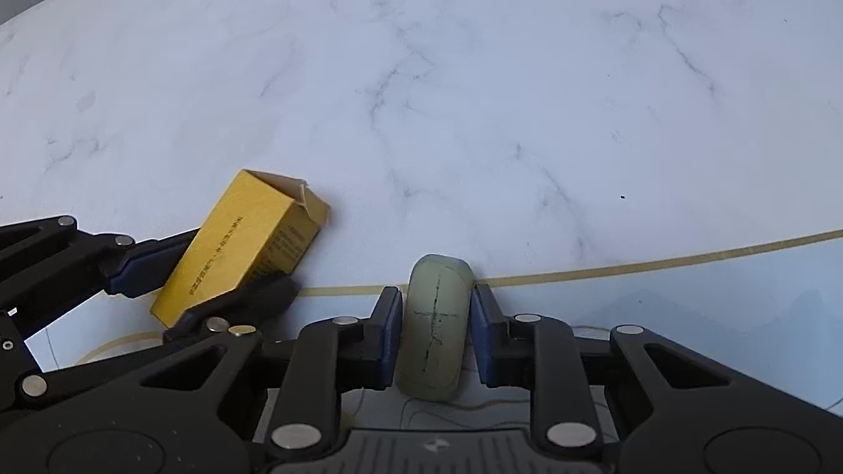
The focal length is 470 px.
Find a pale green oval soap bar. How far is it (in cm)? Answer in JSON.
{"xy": [437, 326], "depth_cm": 13.3}
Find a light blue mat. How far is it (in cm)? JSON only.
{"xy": [752, 320], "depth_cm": 15.2}
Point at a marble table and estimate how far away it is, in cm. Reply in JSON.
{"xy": [502, 50], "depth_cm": 22.4}
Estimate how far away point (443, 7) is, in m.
0.242
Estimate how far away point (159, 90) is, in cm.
24.6
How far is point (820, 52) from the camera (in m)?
0.203
